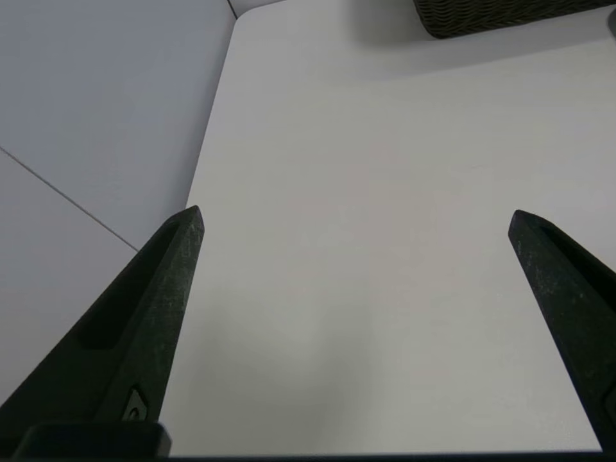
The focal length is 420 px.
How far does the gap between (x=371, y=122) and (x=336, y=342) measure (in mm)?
216

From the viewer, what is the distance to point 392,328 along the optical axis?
28.9cm

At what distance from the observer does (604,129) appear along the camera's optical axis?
317mm

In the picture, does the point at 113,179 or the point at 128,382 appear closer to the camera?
the point at 128,382

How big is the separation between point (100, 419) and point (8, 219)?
0.253 m

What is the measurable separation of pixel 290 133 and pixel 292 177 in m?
0.060

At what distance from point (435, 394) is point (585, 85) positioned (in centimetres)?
29.5

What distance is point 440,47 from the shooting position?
0.427 m

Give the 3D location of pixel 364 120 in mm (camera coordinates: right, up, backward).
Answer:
(56, 109, -405)

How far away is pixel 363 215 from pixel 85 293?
0.224 meters

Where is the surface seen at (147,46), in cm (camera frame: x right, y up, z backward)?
(-15.5, 17.9, -40.7)

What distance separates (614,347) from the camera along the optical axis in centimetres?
7.5

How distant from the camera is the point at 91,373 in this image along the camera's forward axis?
7.0 cm

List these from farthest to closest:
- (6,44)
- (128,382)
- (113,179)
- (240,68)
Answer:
(240,68) > (113,179) > (6,44) > (128,382)

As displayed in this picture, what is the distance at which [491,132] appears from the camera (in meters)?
0.350

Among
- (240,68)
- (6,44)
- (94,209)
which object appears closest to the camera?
(6,44)

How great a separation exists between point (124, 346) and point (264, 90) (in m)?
0.444

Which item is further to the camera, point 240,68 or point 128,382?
point 240,68

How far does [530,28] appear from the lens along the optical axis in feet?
1.316

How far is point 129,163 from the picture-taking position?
371 millimetres

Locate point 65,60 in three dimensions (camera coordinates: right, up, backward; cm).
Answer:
(-17.9, 12.6, -31.3)

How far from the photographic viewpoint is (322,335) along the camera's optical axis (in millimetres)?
303

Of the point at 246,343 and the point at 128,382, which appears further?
the point at 246,343
